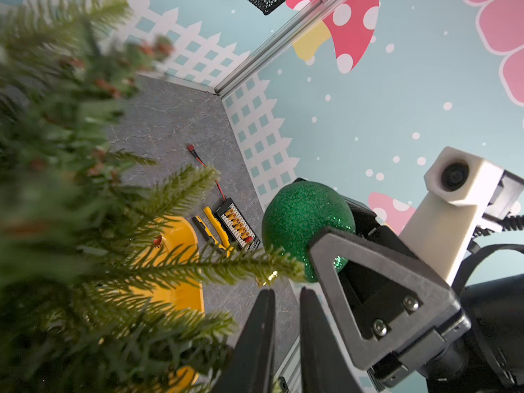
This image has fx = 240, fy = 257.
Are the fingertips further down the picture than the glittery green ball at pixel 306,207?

yes

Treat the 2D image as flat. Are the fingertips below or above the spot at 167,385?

above

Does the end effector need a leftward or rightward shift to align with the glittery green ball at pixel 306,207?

right

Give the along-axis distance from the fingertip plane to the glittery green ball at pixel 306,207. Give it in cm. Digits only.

5.2

